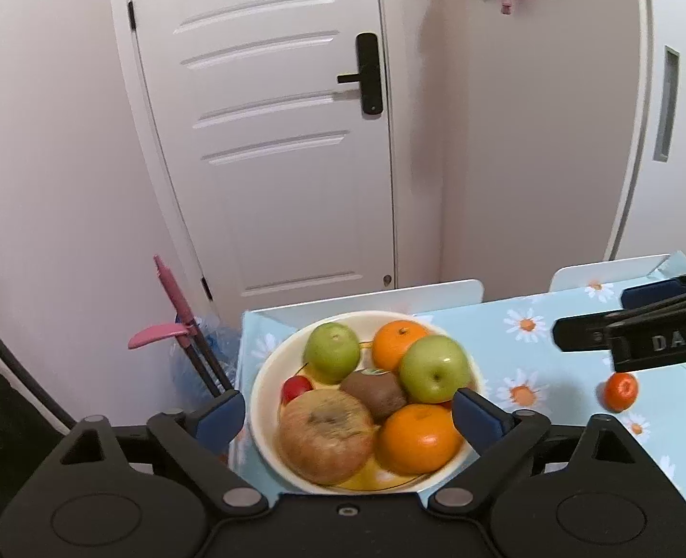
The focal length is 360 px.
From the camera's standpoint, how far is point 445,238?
1358 mm

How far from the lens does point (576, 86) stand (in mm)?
462

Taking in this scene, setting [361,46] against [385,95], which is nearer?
[361,46]

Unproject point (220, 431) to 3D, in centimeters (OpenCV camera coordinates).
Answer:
(-4.5, 5.4, 11.7)

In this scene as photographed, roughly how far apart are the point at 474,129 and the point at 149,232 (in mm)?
1059

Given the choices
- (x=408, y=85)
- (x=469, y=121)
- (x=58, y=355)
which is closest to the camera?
(x=58, y=355)

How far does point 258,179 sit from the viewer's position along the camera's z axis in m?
1.181

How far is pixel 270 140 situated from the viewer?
1.110 m

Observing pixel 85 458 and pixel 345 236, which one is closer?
pixel 85 458

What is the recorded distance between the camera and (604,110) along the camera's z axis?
0.414 metres

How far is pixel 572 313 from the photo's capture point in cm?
38.3

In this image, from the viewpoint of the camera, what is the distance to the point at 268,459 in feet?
0.803

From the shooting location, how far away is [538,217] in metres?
0.697

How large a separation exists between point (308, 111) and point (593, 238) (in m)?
0.904

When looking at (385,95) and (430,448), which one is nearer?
(430,448)

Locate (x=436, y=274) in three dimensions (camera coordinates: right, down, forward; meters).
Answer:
(0.397, -0.022, 1.504)

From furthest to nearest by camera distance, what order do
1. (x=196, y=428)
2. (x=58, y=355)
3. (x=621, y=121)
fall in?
(x=58, y=355)
(x=621, y=121)
(x=196, y=428)

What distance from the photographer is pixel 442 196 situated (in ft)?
4.235

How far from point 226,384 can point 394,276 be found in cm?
99.1

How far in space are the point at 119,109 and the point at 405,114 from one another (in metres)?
0.927

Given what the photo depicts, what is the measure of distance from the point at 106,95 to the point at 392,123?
36.10 inches

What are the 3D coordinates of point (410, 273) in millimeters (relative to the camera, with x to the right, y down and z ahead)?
(280, -24, 1486)

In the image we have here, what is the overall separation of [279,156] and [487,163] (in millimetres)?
656
